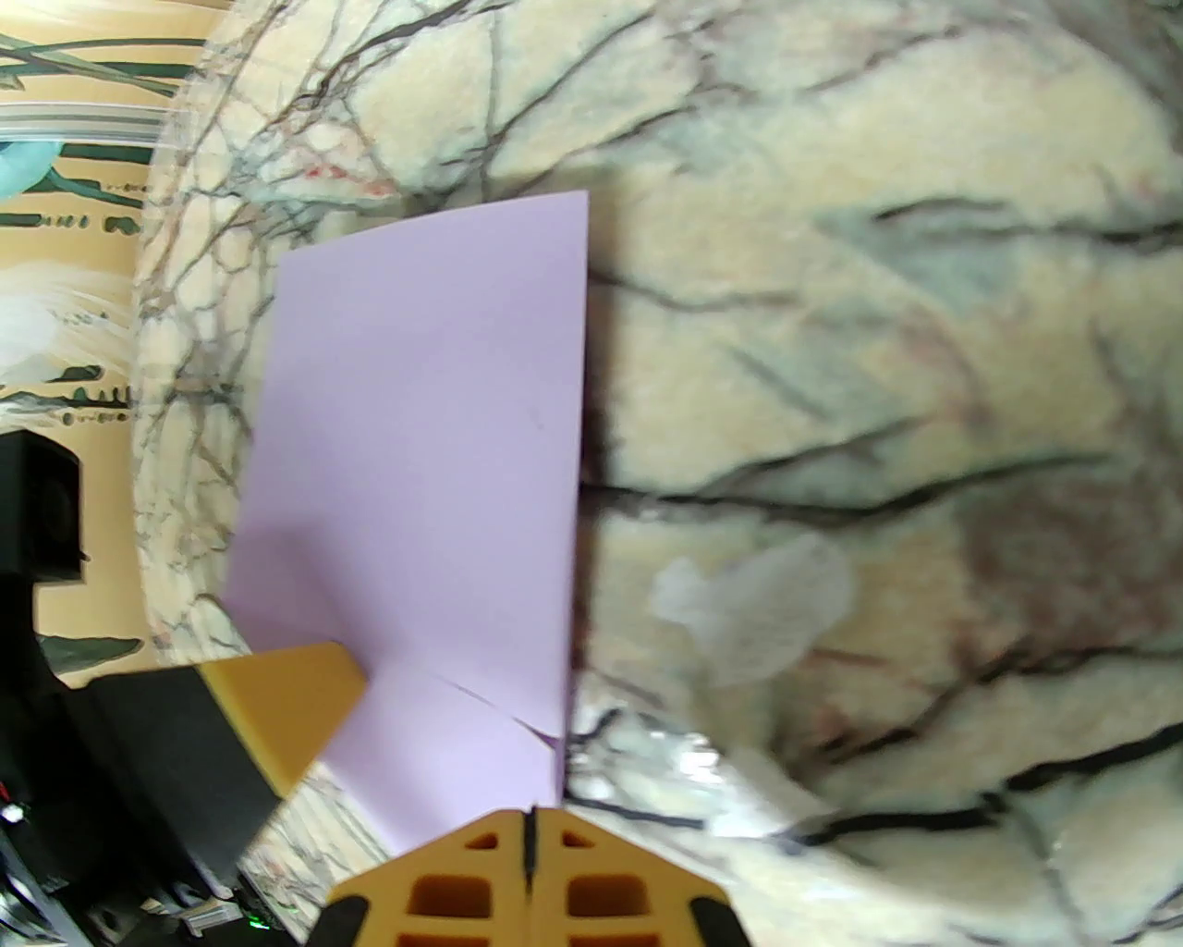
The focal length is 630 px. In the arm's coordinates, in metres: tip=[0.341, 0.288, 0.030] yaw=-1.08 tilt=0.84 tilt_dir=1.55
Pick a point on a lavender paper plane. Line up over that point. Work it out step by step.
Lavender paper plane: at (408, 514)
Where the gripper would land: (650, 726)
Gap right in the image ≈ -0.068 m
Gap up in the image ≈ 0.034 m
Image right, in the arm's axes = (cos(yaw), sin(yaw)) = (cos(-1.08), sin(-1.08)) = (0.471, -0.882)
Image up, in the arm's axes = (-sin(yaw), cos(yaw)) = (0.882, 0.471)
Move = gap right · image right + gap up · image up = -0.068 · (0.471, -0.882) + 0.034 · (0.882, 0.471) = (-0.002, 0.076) m
New position = tip + move = (0.341, 0.288) + (-0.002, 0.076) = (0.339, 0.364) m
Distance to move = √((-0.002)² + 0.076²) = 0.076 m
Lined up before the move (within 0.02 m)? 0.076 ≥ 0.02, so no
